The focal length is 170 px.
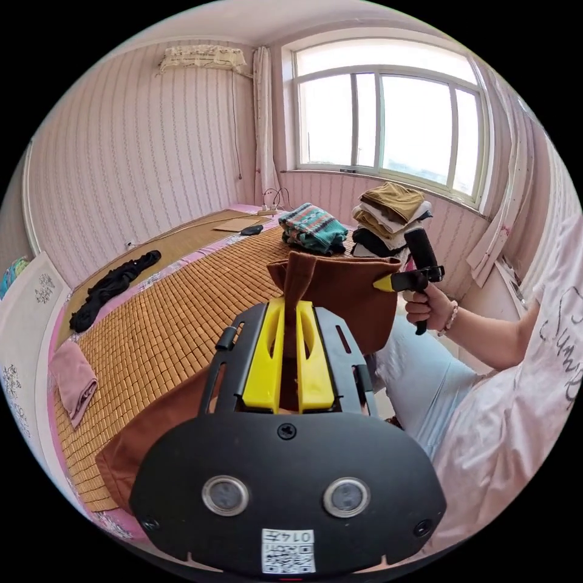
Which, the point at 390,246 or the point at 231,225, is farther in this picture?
the point at 231,225

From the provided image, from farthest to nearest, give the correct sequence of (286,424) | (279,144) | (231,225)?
1. (279,144)
2. (231,225)
3. (286,424)

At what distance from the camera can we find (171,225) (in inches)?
57.58

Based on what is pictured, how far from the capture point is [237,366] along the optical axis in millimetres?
72

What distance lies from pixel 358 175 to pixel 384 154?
15.38 inches

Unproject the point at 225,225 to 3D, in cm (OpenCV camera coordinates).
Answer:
(-57.1, -60.3, 129.3)

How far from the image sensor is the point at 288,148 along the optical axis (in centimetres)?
159.2

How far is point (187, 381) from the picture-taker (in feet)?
1.16

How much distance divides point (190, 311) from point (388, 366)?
69.6 centimetres

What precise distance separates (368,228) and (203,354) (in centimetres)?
86.5

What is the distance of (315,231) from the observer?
81.1 cm

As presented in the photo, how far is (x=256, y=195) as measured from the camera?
2000mm

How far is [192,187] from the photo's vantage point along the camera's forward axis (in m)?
1.44

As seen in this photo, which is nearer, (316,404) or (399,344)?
(316,404)

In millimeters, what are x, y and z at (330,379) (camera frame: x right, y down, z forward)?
(16, 36, 70)

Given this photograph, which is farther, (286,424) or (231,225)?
(231,225)

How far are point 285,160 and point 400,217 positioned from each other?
181.3 centimetres

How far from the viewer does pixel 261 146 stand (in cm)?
153.3

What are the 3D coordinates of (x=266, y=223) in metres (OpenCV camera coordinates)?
(-0.214, -0.592, 1.277)

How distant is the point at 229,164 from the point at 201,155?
382 millimetres

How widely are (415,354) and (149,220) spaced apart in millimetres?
2182

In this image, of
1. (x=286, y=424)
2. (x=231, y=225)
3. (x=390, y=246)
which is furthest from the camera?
(x=231, y=225)

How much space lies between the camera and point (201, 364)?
0.43 m
